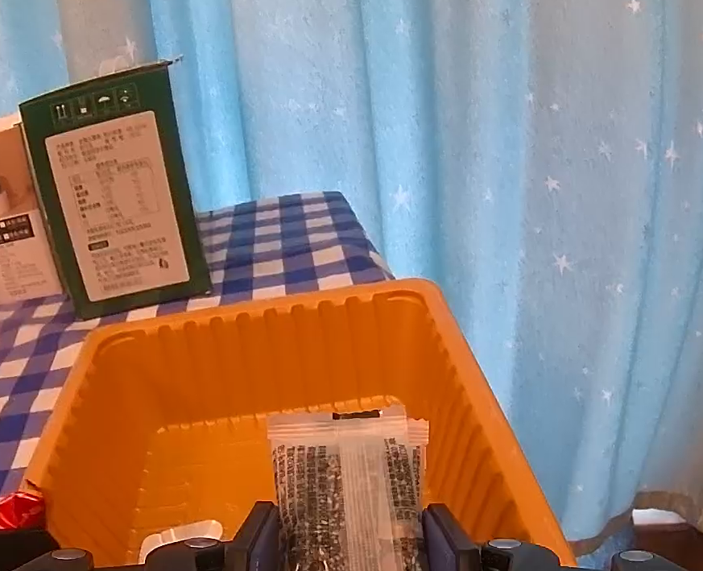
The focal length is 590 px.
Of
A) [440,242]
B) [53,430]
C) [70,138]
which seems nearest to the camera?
[53,430]

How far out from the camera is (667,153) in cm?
69.7

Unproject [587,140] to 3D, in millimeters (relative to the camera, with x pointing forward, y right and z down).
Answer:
(700, 291, -188)

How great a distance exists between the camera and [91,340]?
33.6 cm

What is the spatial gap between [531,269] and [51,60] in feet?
2.52

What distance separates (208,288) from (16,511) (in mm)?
368

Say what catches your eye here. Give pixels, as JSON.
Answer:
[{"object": "clear dark-speckled packet", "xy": [348, 524]}]

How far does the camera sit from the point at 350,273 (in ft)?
1.70

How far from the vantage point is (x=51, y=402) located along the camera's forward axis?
388mm

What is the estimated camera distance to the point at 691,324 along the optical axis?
2.761 feet

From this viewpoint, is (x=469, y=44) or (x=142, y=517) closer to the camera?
(x=142, y=517)

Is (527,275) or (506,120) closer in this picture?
(506,120)

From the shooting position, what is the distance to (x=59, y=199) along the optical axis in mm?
452

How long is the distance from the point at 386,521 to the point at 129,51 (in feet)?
2.29

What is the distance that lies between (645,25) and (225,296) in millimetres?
574

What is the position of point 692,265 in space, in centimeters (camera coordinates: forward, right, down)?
(77.8, 49.2, -4.4)

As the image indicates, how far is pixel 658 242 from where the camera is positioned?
2.465ft

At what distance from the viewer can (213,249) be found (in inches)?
23.87
